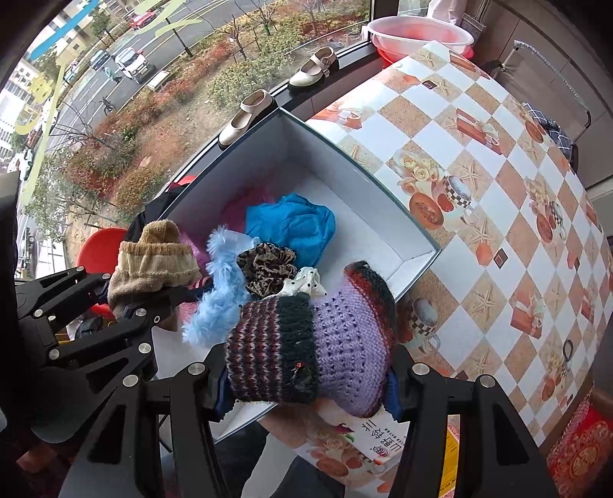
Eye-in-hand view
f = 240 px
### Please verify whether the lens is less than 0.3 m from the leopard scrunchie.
Yes.

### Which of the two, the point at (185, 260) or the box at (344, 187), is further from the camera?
The box at (344, 187).

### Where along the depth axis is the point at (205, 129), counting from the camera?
1.460 m.

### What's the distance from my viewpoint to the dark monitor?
Not visible.

